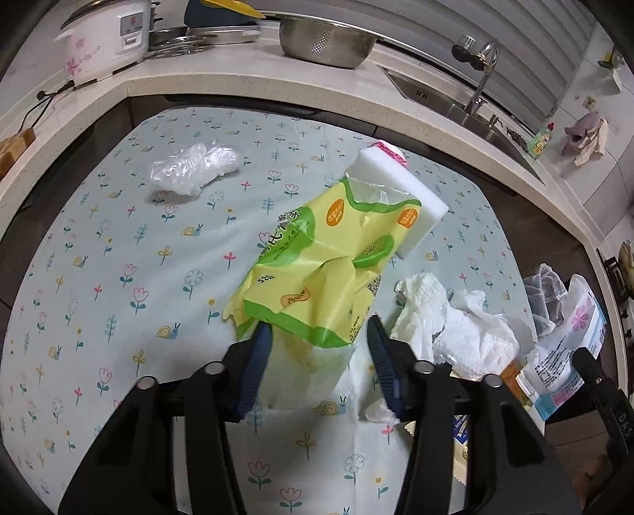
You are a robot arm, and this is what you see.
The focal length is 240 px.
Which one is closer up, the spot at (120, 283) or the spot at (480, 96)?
The spot at (120, 283) is nearer the lens.
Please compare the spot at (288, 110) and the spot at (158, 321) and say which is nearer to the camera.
The spot at (158, 321), it seems.
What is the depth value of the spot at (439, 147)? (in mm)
About 386 mm from the camera.
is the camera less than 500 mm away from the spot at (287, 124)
Yes.
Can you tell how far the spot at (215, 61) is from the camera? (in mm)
It's roughly 337 mm from the lens.
